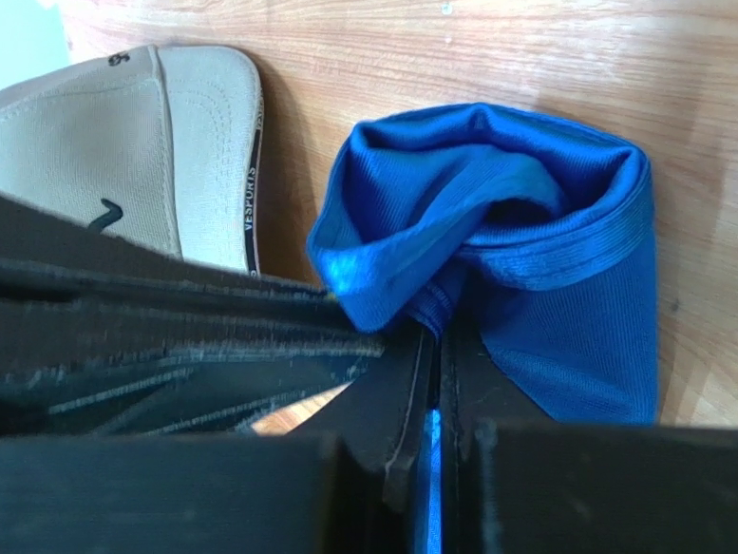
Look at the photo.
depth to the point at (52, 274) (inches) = 4.0
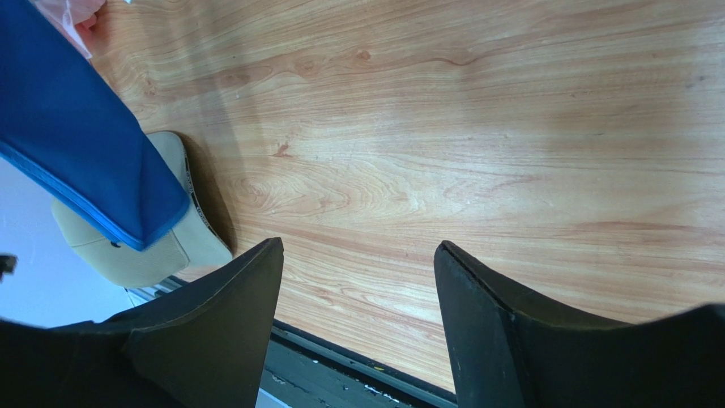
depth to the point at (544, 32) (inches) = 6.2
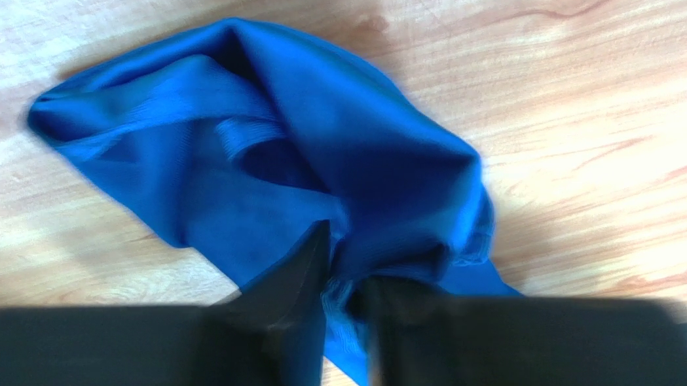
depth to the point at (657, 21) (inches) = 5.1
